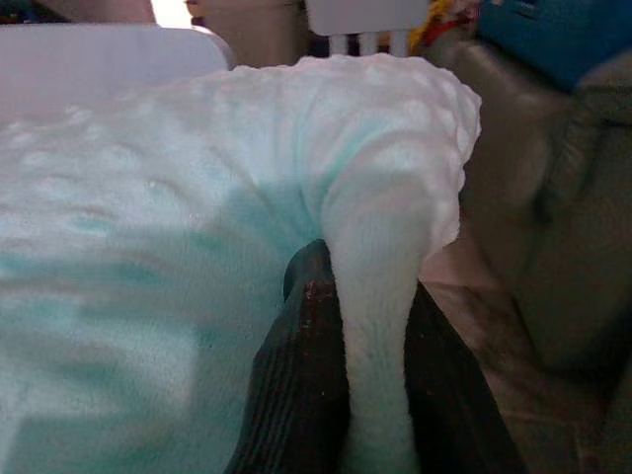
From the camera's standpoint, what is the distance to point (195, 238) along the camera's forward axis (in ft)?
0.341

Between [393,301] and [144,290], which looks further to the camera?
[144,290]

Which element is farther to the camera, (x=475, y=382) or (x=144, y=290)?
(x=144, y=290)

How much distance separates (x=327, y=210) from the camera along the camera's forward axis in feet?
0.283

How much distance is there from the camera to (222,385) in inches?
3.18

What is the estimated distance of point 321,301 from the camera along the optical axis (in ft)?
0.212

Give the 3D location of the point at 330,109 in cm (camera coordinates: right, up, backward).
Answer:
(0.4, 3.4, -11.0)

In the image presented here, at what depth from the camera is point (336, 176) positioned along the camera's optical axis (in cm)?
9.6

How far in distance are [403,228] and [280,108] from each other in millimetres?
66

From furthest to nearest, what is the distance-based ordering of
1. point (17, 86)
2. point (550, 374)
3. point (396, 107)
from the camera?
point (550, 374), point (17, 86), point (396, 107)

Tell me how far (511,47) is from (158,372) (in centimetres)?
99.6

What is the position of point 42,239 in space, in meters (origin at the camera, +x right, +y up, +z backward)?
(-0.071, -0.001, -0.104)

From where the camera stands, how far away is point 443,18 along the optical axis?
125.1 centimetres

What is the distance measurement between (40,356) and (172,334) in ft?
0.083

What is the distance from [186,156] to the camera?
0.114m

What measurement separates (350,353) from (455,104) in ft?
0.321

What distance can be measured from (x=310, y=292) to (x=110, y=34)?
1.130ft

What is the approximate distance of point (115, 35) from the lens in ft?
1.045

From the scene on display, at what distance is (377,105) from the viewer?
0.346 ft

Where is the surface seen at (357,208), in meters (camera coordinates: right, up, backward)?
(0.007, 0.004, -0.073)

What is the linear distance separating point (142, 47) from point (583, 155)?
556 millimetres

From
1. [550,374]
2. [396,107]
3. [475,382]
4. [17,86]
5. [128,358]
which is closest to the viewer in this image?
[475,382]

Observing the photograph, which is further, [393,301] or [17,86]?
[17,86]
